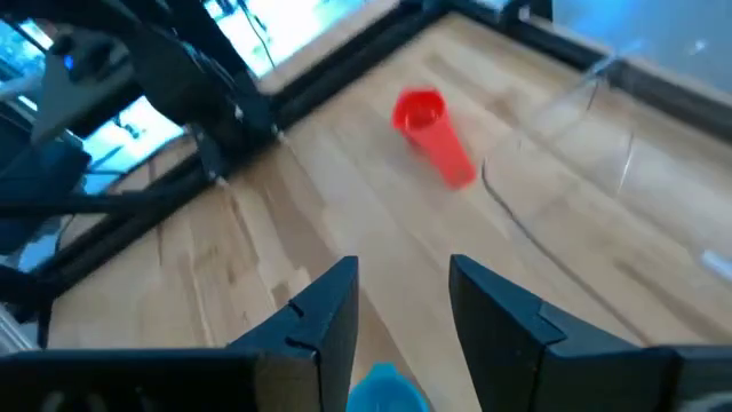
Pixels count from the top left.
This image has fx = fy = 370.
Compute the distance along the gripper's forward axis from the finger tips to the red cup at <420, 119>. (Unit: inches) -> about 13.8 inches
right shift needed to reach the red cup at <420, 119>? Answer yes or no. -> yes
